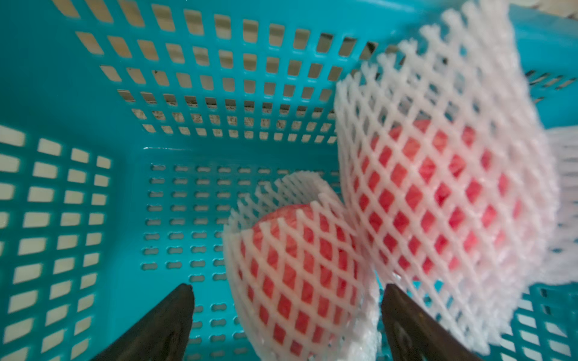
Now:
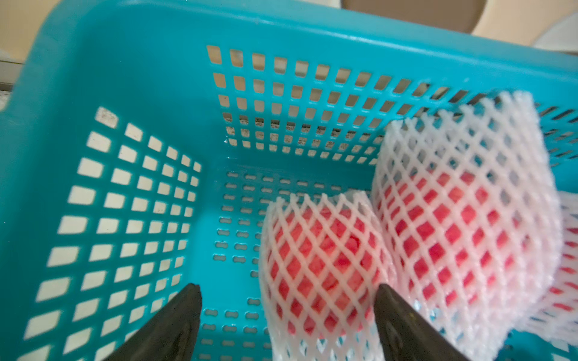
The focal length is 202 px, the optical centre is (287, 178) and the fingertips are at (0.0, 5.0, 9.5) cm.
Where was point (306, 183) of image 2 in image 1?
[249, 169]
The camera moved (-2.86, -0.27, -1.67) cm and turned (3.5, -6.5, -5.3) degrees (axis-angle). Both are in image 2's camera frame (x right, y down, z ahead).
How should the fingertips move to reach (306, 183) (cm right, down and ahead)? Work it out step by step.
Match in image 1: (249, 169)
Lens distortion: small
Without the rotation = (249, 169) rotated by (-3.5, 6.5, 5.3) degrees = (273, 179)
Disparity in x = 273 - 306 = -33 px
Pixels from centre = 273 - 287 = -14 px
Depth = (focal length * move right - pixels from centre * move ahead) / disparity = (202 * (-2.86) - (-14) * (-1.67)) / (-33) = (-577.72 - 23.38) / (-33) = -601.1 / (-33) = 18.2 cm
Right of the camera = (x - centre x) * depth / focal length = (306 - 287) * 18.2 / 202 = 1.7 cm
Down from the camera = (y - centre y) * depth / focal length = (183 - 178) * 18.2 / 202 = 0.5 cm
Offset = (right, down, depth) - fingertips = (1.7, 0.5, 18.2) - (0.0, 5.0, 9.5) = (1.7, -4.5, 8.7) cm
Would closing now pinch that exact spot? no
